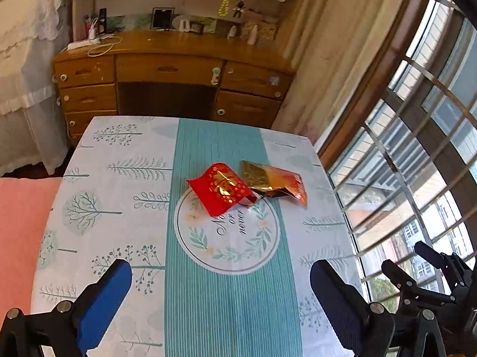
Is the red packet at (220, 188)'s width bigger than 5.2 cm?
yes
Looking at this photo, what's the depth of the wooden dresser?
81.6 cm
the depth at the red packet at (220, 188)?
40.2 cm
